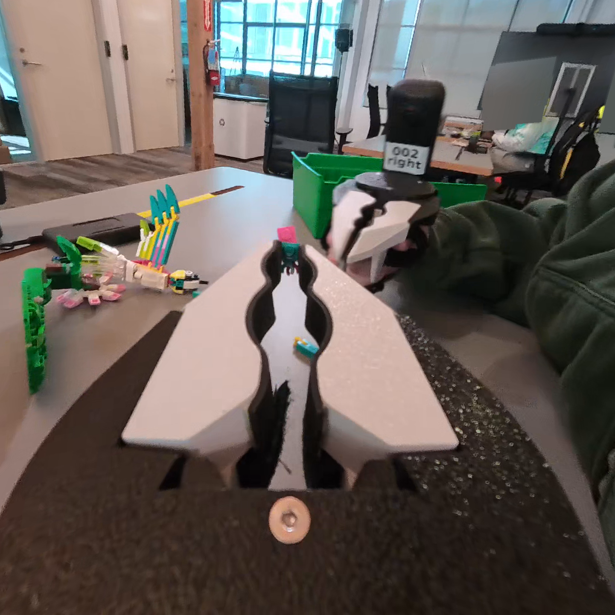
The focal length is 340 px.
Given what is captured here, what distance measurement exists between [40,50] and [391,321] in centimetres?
466.8

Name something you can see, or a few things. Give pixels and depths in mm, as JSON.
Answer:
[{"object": "green bin", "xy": [315, 190], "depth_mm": 514}]

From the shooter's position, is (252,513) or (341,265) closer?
(252,513)

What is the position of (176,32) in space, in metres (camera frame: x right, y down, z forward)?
(-1.766, -3.722, 4.249)

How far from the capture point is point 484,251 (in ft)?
1.226

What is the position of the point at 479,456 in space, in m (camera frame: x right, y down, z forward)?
(0.031, 0.026, 0.066)

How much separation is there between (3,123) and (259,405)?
4.623 meters

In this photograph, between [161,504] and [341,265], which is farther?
[341,265]

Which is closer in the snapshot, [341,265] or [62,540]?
[62,540]

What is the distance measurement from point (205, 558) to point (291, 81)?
241.6 cm

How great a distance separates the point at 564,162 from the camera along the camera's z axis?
2.789m

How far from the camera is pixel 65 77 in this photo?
129.12 inches

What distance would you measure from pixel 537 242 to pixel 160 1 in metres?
5.560

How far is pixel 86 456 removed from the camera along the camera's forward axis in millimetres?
61

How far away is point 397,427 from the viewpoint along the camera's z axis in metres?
0.070

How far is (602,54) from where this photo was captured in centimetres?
428.1

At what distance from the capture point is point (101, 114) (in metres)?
3.752

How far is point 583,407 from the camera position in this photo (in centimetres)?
24.9
